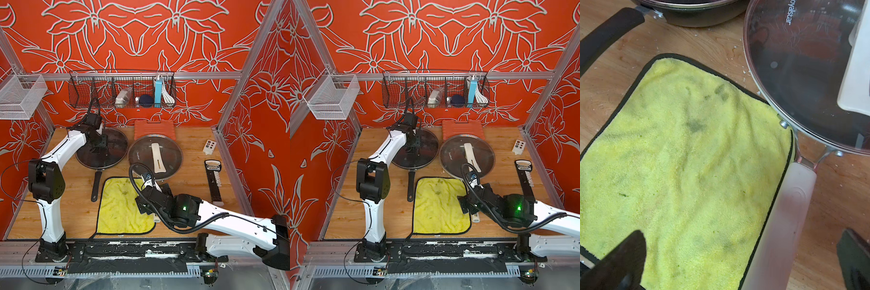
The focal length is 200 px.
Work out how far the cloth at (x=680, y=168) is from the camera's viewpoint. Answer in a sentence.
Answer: The camera is 11.8 inches from the cloth at (x=680, y=168).
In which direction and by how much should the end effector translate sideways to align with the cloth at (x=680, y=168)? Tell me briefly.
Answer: Approximately 3.8 inches left.
